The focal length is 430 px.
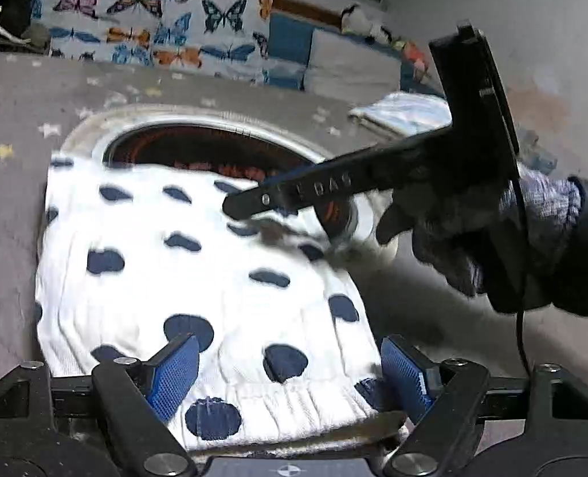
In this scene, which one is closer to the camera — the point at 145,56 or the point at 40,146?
the point at 40,146

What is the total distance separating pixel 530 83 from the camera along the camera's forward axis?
1890mm

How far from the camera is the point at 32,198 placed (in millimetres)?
251

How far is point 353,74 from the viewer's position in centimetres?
217.4

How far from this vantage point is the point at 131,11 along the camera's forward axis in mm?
1578

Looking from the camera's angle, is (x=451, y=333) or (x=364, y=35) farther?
(x=364, y=35)

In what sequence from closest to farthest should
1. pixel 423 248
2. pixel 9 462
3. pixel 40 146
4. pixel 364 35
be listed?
1. pixel 9 462
2. pixel 423 248
3. pixel 40 146
4. pixel 364 35

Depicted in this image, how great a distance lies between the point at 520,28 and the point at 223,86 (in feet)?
6.88

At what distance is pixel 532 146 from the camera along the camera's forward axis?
1.81 meters

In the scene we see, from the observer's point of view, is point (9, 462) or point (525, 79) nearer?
point (9, 462)

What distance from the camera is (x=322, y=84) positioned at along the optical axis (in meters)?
2.11

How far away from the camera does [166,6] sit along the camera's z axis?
5.375ft

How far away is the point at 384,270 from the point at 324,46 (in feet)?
6.74

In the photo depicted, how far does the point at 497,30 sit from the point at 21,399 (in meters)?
2.64

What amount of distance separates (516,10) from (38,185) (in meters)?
2.51

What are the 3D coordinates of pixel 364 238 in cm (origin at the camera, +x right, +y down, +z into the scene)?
(5.7, 0.0, 34.4)

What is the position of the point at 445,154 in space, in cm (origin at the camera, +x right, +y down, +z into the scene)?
(8.3, -4.6, 22.0)

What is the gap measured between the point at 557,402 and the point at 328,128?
547mm

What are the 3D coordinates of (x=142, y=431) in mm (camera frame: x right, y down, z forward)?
(-27, 35, 68)

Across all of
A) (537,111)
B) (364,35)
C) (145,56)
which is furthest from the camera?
(364,35)

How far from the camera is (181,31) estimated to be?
170.3 centimetres

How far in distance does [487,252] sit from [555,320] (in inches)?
7.31

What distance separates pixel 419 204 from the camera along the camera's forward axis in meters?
0.25
